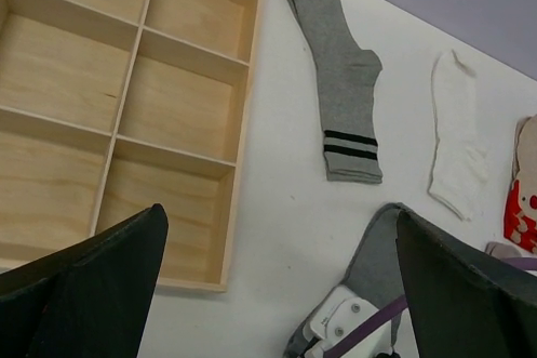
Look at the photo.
**Question:** Do you disagree or agree: the gripper isn't to the right of the dark grey sock seen at (349, 68) in the wrist camera image.
a) agree
b) disagree
**Answer:** a)

**Question:** If this photo were cropped to just its left half, would most of the wooden tray seen at (102, 84) survive the crop?
a) no
b) yes
**Answer:** b)

**Question:** For a grab at the centre of this view, which way should the robot correct to get the wooden tray seen at (102, 84), left or right?
a) right
b) left
**Answer:** b)

